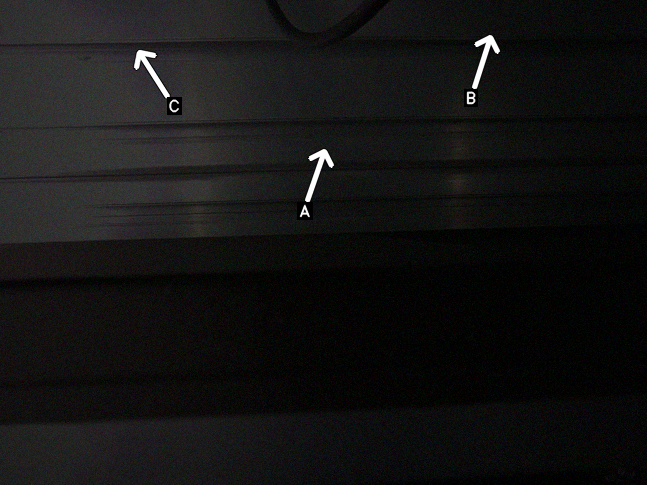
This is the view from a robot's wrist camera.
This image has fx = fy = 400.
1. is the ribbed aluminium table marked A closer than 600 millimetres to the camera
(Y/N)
Y
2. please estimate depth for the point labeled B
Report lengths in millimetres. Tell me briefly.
Its depth is about 216 millimetres.
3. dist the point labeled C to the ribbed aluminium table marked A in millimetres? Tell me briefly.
I'd say 113 millimetres.
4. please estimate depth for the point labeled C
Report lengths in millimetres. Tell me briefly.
Looks like 213 millimetres.
